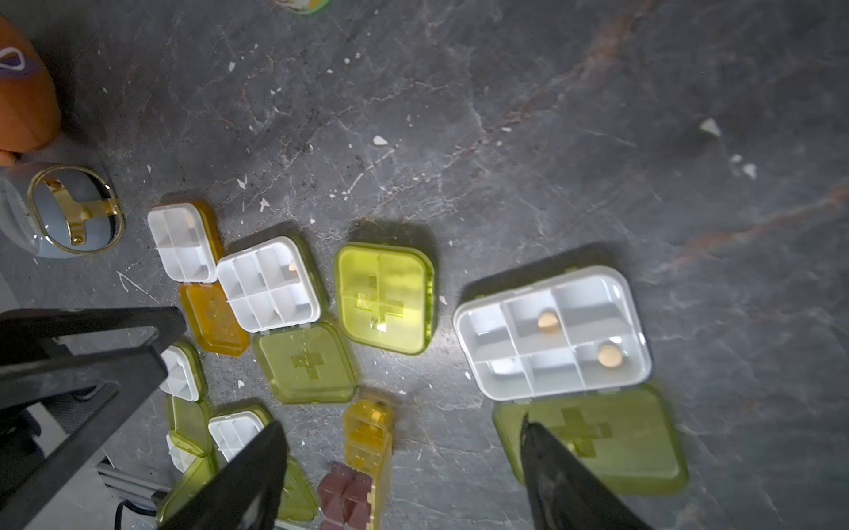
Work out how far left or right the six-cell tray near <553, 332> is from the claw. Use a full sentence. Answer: Compared with the fingertips, the six-cell tray near <553, 332> sits off to the side by 8.0 centimeters to the right.
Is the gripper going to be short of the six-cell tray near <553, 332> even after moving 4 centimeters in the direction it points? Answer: yep
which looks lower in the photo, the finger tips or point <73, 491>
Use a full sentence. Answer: In the photo, point <73, 491> appears lower than the finger tips.
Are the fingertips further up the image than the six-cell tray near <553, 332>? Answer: Nope.
